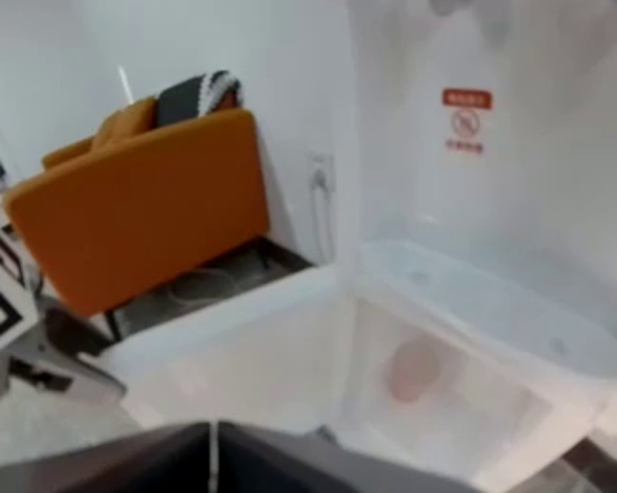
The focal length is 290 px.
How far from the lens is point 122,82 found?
1.423m

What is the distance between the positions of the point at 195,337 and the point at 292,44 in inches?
24.48

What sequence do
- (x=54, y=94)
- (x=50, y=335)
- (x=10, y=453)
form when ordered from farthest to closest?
(x=54, y=94) > (x=10, y=453) > (x=50, y=335)

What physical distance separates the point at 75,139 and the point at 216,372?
265.9 centimetres

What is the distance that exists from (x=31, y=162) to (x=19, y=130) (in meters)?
0.301

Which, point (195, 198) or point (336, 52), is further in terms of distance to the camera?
point (195, 198)

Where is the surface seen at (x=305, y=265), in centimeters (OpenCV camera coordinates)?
(-0.8, 6.0, 92.2)

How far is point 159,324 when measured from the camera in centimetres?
79.0

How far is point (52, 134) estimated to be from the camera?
1.711 metres

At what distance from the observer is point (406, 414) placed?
1.625ft

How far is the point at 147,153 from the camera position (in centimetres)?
59.8

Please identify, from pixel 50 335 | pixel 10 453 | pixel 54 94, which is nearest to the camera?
pixel 50 335

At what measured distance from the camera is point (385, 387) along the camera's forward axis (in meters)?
0.511

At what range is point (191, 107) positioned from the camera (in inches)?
32.02

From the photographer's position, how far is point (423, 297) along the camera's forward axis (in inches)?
8.79

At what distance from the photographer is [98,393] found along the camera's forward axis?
17.2 cm

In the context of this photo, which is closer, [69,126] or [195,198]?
[195,198]

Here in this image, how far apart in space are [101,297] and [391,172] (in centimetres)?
74.5

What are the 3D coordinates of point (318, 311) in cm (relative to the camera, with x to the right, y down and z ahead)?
(1.3, 7.3, 32.6)

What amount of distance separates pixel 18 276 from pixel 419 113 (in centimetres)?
31.4

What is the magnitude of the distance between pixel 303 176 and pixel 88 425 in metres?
0.858

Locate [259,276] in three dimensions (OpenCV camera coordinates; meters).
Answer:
(-0.168, 0.107, 0.997)

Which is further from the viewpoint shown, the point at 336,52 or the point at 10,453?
the point at 10,453
